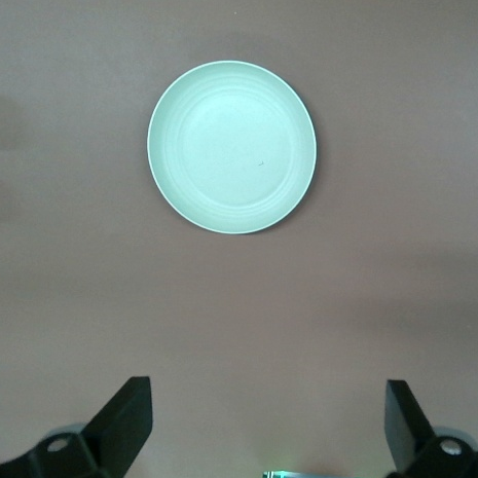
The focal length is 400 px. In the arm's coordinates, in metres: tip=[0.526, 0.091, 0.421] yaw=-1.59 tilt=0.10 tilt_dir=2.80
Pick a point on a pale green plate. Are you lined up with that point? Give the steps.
Pale green plate: pixel (232, 143)
Going straight down, the gripper lands at: (297, 222)
Offset right in the picture: about -0.088 m
Offset up in the picture: about 0.111 m
Picture right, in the arm's axes = (cos(yaw), sin(yaw)) = (cos(-1.59), sin(-1.59)) = (-0.019, -1.000)
Picture up, in the arm's axes = (-sin(yaw), cos(yaw)) = (1.000, -0.019)
Move = offset right * picture right + offset up * picture up = -0.088 * (-0.019, -1.000) + 0.111 * (1.000, -0.019) = (0.113, 0.086) m
New position = tip + move = (0.526, 0.091) + (0.113, 0.086) = (0.639, 0.177) m
Distance to move = sqrt(0.113^2 + 0.086^2) = 0.142 m
Lined up (within 0.02 m)? 0.142 >= 0.02, so no
